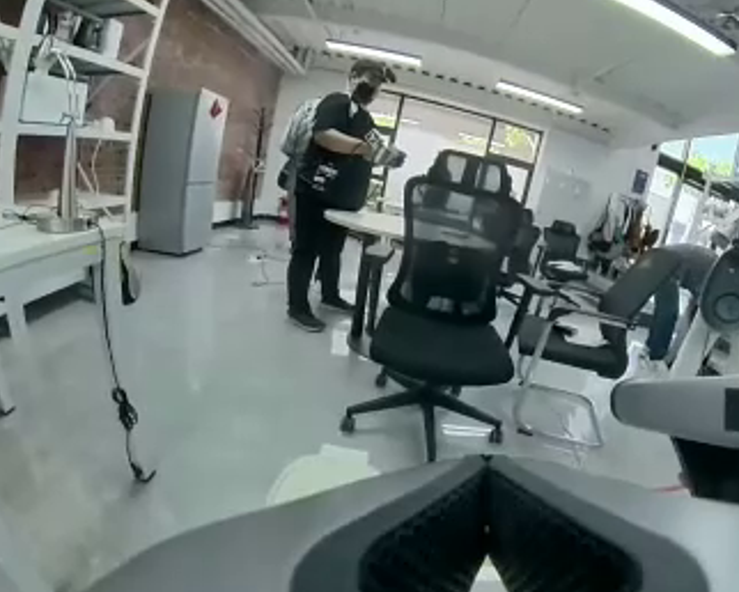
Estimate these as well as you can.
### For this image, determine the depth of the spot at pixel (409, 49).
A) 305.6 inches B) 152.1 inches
B)

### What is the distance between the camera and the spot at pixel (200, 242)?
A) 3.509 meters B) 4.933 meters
A)

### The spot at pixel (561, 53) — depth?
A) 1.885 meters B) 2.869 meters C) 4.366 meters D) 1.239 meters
B)

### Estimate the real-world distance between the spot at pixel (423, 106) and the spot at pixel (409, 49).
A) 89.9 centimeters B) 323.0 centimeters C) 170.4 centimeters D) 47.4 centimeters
A)

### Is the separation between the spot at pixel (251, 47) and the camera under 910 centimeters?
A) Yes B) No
A)

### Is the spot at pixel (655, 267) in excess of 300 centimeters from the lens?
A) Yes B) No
B)

